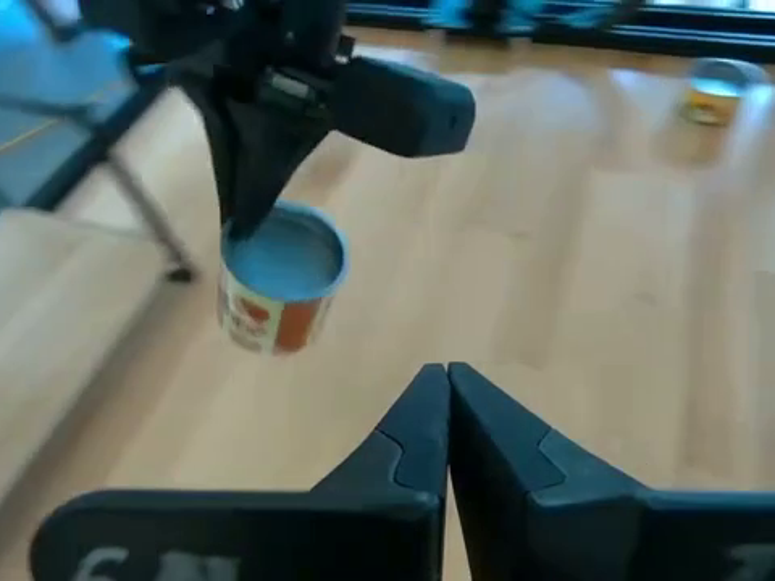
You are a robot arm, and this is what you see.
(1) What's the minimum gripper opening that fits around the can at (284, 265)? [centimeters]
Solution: 5.8 cm.
